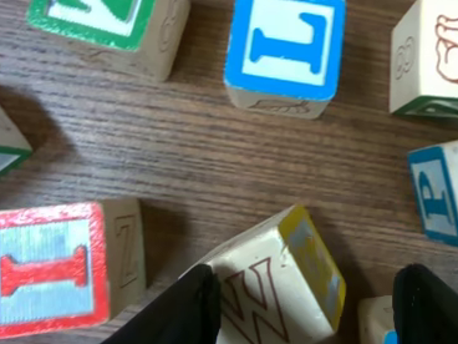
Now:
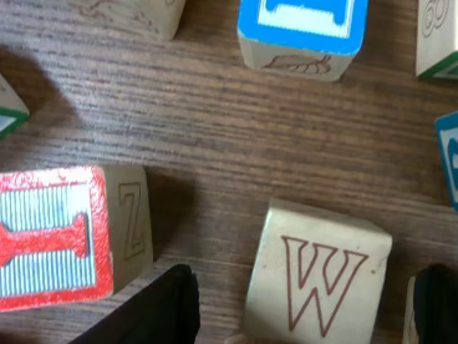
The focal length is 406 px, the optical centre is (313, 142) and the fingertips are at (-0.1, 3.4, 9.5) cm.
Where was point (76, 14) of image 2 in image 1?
[77, 59]
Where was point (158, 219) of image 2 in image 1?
[151, 248]
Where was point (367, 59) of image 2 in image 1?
[345, 97]
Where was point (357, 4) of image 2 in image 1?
[332, 55]
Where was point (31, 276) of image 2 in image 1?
[34, 304]
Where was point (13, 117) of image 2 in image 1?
[17, 155]
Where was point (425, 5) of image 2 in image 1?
[396, 50]
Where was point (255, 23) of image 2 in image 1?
[240, 72]
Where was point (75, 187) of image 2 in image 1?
[75, 222]
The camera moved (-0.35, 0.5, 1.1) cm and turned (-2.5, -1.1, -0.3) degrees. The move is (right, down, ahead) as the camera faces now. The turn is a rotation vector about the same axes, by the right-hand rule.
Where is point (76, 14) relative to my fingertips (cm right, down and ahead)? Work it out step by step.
Match in image 1: (77, 59)
Lens distortion: small
With the camera's turn undone = (77, 59) rotated by (2.5, 1.1, 0.3) degrees = (86, 40)
Disparity in y = 40 - 14 = 26 px
Pixels from centre = 40 - 142 = -102 px
Depth = (focal length * move down - pixels from centre * move ahead) / disparity = (406 * 0.5 - (-102) * 1.1) / 26 = (203 - (-112.2)) / 26 = 315.2 / 26 = 12.1 cm
Right of the camera ~ -7.2 cm
Down from the camera ~ -3.9 cm
From the fingertips = (right, down, depth) - fingertips = (-7.2, -3.9, 12.1) - (-0.1, 3.4, 9.5) = (-7.1, -7.3, 2.6) cm
Between the fingers? no
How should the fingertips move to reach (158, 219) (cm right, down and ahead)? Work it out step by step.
Match in image 1: (151, 248)
Lens distortion: small
With the camera's turn undone = (151, 248) rotated by (2.5, 1.1, 0.3) degrees = (161, 228)
Disparity in y = 228 - 219 = 9 px, too small to triangulate
Depth by eye ~ 12.0 cm
Right of the camera = (x - centre x) * depth / focal length = (158 - 313) * 12.0 / 406 = -4.6 cm
Down from the camera = (y - centre y) * depth / focal length = (219 - 142) * 12.0 / 406 = 2.3 cm
From the fingertips = (right, down, depth) - fingertips = (-4.6, 2.3, 12.0) - (-0.1, 3.4, 9.5) = (-4.5, -1.1, 2.5) cm
Between the fingers? no
